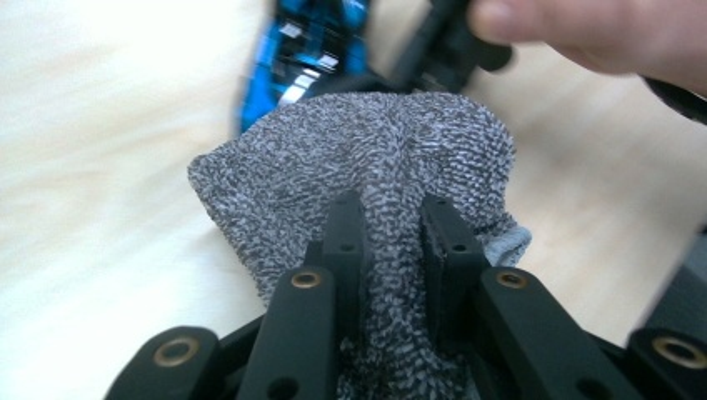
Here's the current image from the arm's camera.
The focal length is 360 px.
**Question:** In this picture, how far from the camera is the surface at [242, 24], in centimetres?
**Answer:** I'd say 24.1 cm.

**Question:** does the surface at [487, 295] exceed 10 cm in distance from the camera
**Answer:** no

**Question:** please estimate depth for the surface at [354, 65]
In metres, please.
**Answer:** 0.218 m or so.

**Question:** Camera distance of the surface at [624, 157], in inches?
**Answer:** That's 11.0 in.

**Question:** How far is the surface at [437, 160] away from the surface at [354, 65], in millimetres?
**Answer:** They're about 145 mm apart.

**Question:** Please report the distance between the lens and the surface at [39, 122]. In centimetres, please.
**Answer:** Its depth is about 18.5 cm.

